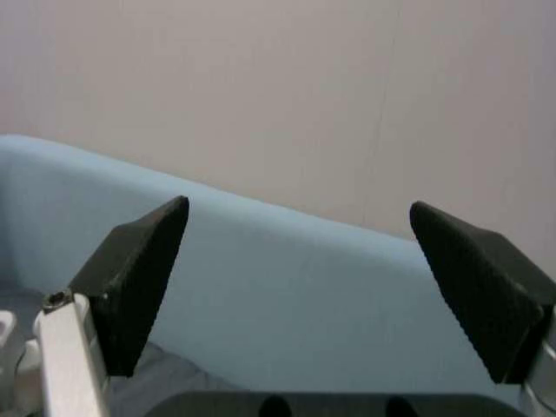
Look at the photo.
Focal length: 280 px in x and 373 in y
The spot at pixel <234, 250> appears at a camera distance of 29.7 inches.
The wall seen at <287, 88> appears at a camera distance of 31.5 inches.
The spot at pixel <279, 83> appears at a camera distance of 31.6 inches.
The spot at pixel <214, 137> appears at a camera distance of 34.2 inches.
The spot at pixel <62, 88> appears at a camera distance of 37.9 inches.
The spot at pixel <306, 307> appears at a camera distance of 28.3 inches.
